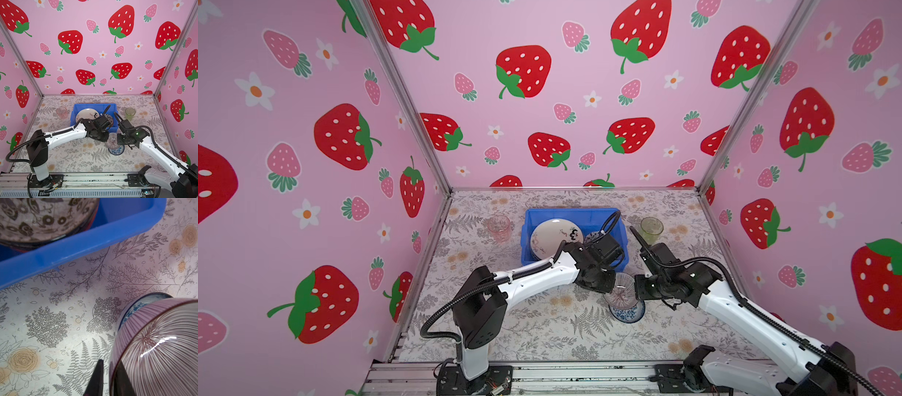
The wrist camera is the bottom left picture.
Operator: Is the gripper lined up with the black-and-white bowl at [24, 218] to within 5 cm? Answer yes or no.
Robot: No.
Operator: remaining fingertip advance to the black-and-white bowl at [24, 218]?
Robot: About 6.3 cm, forward only.
